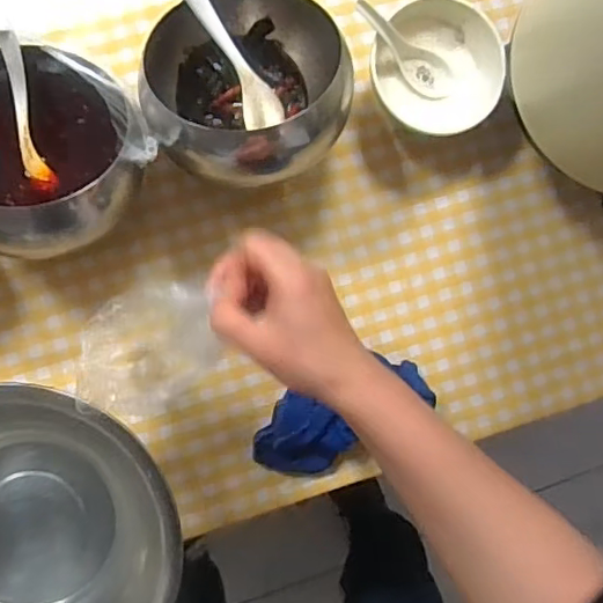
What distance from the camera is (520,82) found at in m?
0.573

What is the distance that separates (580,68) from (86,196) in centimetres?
40.3

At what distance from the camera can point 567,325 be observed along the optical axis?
2.258 ft

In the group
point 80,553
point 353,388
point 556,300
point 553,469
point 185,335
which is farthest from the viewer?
point 553,469

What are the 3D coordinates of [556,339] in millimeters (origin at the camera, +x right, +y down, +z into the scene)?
(258, 39, 688)

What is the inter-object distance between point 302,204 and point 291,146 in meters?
0.105

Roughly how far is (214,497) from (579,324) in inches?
15.87

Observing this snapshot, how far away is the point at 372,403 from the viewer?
16.90 inches

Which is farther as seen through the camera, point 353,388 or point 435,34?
point 435,34

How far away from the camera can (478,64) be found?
2.086 ft

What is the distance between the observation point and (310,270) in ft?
1.463

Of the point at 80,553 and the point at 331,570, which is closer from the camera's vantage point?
the point at 80,553

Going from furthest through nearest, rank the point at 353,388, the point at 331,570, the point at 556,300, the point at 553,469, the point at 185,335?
the point at 553,469
the point at 331,570
the point at 556,300
the point at 185,335
the point at 353,388

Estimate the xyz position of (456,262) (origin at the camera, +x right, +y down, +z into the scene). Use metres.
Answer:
(0.153, -0.039, 0.667)

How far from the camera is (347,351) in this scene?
43.7cm

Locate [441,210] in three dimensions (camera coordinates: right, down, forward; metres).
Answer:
(0.137, -0.090, 0.659)

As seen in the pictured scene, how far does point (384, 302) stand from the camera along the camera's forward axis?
2.164 ft

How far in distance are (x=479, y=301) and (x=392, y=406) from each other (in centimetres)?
28.1

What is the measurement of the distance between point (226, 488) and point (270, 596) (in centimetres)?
79.7

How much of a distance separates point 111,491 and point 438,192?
1.379 ft

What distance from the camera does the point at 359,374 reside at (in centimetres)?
43.3

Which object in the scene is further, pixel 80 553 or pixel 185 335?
pixel 80 553

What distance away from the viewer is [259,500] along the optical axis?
0.639 m
